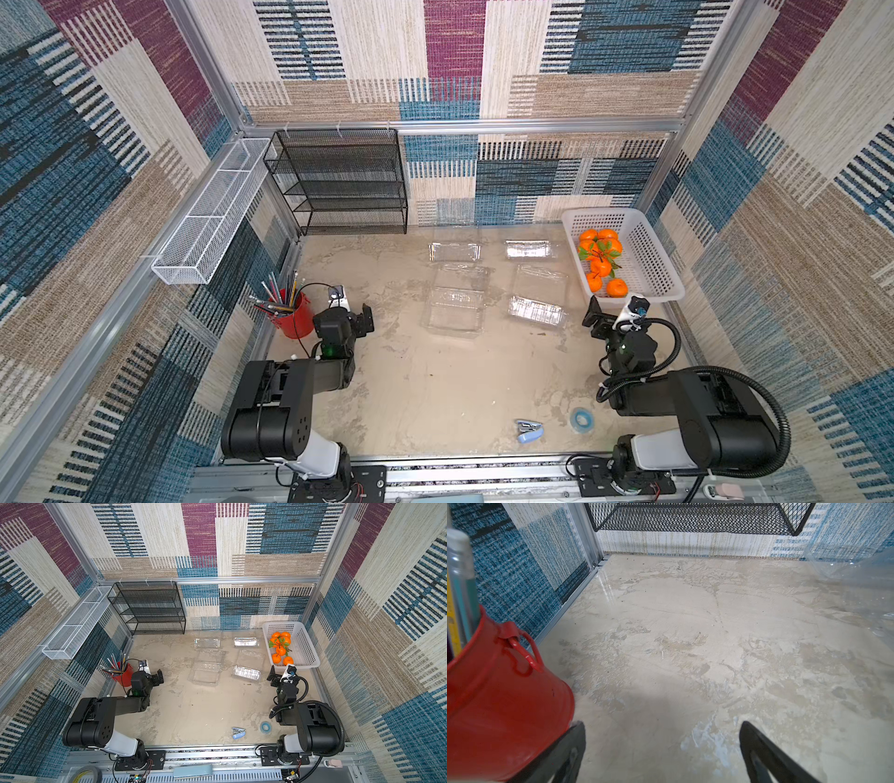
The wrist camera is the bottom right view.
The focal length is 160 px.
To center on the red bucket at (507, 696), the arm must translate left.
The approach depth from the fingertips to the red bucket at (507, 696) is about 15 millimeters.
